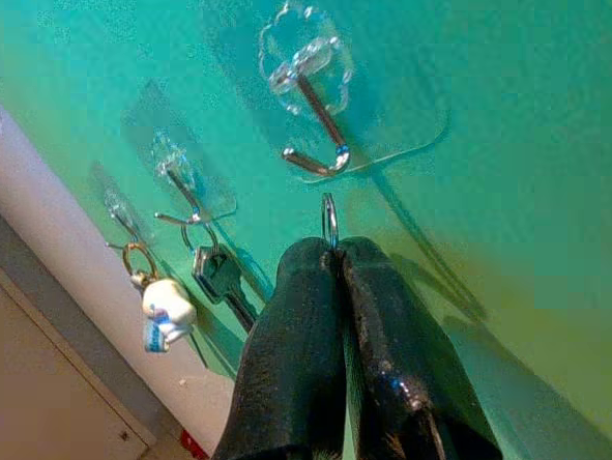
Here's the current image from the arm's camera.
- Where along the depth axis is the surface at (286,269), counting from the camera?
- Approx. 0.089 m.
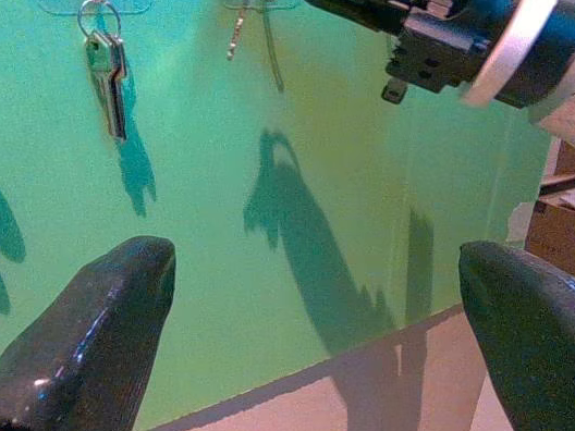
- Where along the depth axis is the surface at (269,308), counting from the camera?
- Approx. 0.336 m.
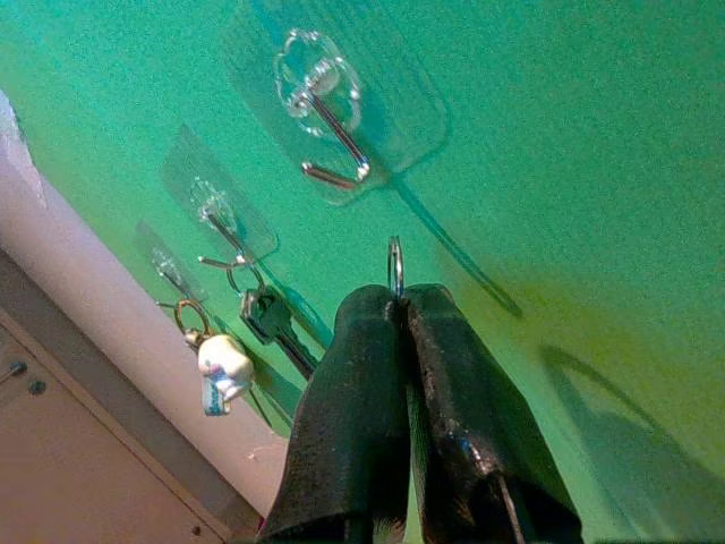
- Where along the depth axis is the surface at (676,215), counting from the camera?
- Approx. 0.075 m.
